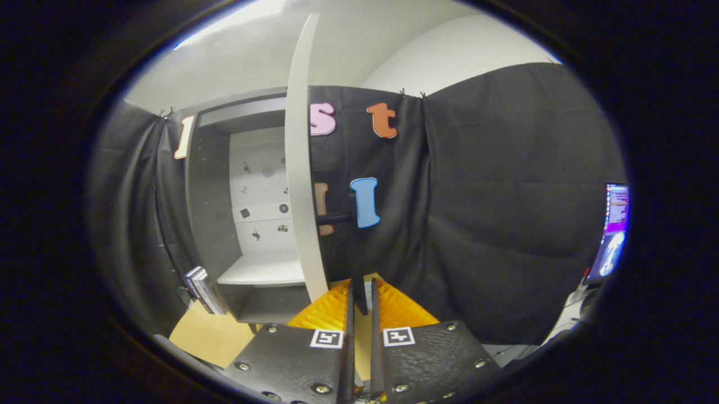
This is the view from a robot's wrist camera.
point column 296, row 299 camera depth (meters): 0.590
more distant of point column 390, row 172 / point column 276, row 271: point column 390, row 172
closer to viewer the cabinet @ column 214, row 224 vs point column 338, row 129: cabinet @ column 214, row 224
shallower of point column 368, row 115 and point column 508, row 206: point column 508, row 206
